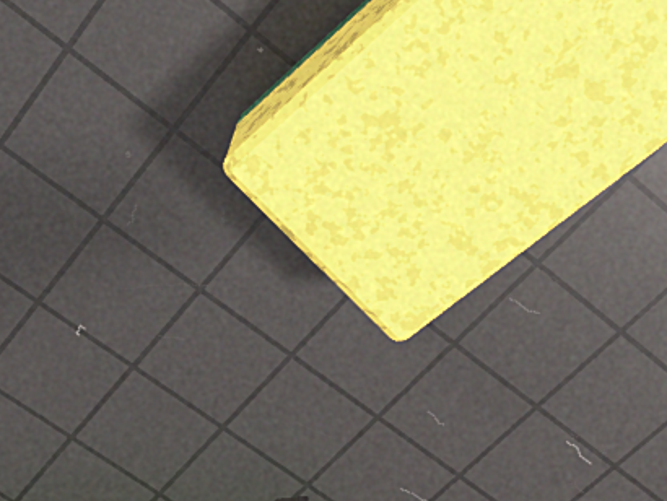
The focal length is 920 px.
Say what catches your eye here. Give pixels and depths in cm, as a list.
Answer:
- sponge [477, 96]: 18.5 cm

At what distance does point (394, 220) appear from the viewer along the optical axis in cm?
19.6

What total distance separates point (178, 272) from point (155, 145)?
1.38 inches

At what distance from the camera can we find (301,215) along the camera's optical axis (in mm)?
196

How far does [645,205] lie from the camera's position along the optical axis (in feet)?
0.77

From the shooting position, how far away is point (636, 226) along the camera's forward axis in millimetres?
236

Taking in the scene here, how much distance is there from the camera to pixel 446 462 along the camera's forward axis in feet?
0.87

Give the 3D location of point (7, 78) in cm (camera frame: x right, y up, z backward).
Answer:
(-7.9, 4.2, -22.0)

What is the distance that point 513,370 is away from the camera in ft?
0.83

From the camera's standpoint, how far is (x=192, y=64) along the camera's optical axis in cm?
21.9

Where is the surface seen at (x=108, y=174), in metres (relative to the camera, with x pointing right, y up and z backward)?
(-0.057, 0.019, -0.230)

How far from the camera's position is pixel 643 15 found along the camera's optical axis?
179mm
